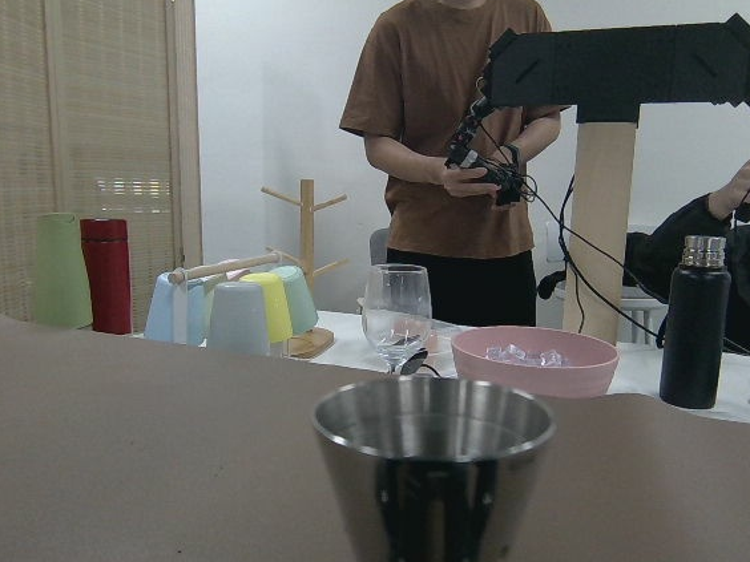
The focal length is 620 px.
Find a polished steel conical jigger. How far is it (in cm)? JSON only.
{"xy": [432, 460], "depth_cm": 13.1}
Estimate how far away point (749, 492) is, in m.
0.38
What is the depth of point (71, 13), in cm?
157.4
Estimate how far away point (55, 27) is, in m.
1.53
